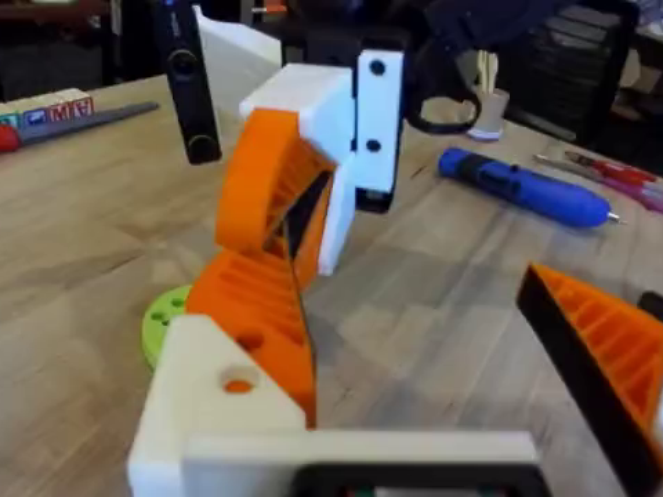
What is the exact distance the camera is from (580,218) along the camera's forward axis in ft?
2.054

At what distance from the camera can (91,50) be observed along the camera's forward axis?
118.54 inches

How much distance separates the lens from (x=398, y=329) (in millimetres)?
419

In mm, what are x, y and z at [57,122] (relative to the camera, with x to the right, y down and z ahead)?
(-313, -144, 555)

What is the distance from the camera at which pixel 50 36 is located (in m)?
3.055

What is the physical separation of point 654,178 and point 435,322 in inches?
23.04

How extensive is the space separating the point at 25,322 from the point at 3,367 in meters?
0.040

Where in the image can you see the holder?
[158, 330]

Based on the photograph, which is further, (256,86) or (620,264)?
(620,264)

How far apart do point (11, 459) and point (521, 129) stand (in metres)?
0.887

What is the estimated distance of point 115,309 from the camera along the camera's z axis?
1.200 ft

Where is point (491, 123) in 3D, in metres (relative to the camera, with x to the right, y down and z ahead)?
(0.253, -0.200, 0.826)

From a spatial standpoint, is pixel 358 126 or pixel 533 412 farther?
pixel 533 412

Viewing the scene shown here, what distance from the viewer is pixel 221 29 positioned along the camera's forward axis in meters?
0.309

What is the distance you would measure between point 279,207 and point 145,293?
0.242 meters

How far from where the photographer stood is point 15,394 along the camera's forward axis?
0.964 feet

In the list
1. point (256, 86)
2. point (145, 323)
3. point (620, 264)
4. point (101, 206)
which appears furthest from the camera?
point (620, 264)

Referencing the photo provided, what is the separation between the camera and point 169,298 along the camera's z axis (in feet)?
1.183
